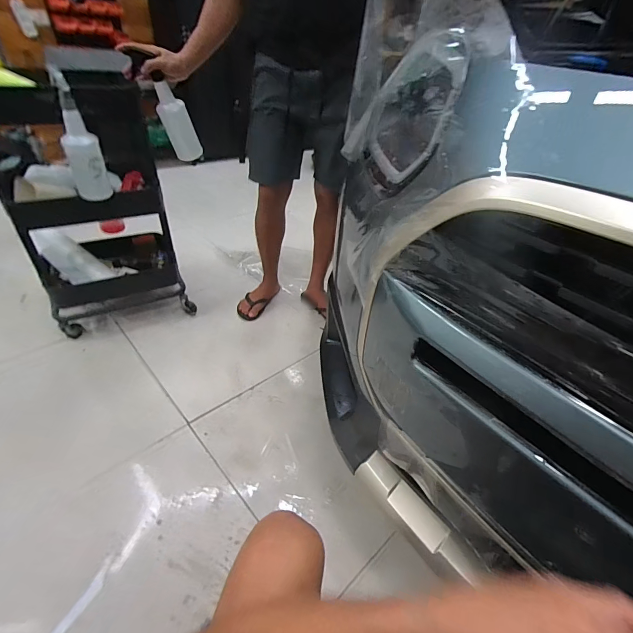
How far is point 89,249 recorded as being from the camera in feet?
4.97

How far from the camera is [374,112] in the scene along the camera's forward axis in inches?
26.58

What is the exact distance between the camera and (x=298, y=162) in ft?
4.18

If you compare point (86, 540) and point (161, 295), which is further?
point (161, 295)

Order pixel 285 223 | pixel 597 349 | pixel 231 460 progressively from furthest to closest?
1. pixel 285 223
2. pixel 231 460
3. pixel 597 349

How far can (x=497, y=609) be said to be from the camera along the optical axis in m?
0.24

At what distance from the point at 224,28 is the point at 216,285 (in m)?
1.04

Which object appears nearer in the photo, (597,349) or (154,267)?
(597,349)

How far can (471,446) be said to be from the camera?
796 mm

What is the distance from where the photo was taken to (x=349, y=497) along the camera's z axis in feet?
3.17

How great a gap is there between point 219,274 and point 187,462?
1007 millimetres

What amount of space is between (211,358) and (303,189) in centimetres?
72.3

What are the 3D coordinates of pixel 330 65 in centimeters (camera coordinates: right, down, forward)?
(4.0, -69.2, 99.4)

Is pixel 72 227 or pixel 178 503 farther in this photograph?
pixel 72 227

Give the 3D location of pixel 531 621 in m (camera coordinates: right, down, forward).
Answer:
(0.142, 0.201, 0.229)

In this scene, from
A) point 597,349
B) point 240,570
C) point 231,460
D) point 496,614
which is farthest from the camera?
point 231,460

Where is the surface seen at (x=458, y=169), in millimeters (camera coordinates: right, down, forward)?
(206, -212, 507)

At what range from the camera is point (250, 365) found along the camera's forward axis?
1.33 meters

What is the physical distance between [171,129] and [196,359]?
2.563 ft

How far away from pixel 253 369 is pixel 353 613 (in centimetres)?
106.5

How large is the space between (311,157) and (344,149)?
21.06 inches

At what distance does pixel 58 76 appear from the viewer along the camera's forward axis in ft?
3.02

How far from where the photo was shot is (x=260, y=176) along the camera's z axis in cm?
128.8
